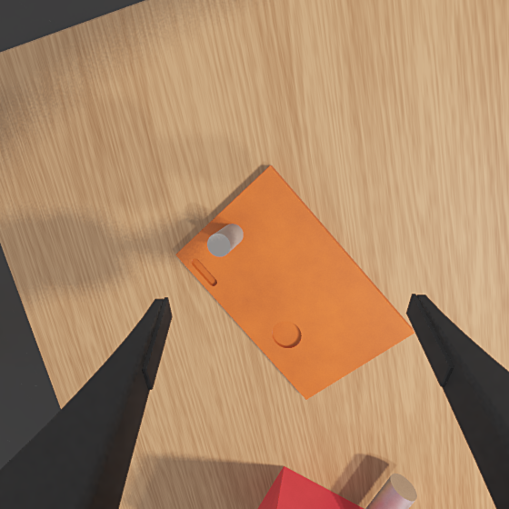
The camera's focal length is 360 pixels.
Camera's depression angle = 70°
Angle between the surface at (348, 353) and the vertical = 90°
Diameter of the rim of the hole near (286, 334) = 2.6 cm
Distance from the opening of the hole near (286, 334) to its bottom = 0.4 cm
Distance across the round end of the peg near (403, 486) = 2.4 cm
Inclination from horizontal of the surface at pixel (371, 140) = 0°
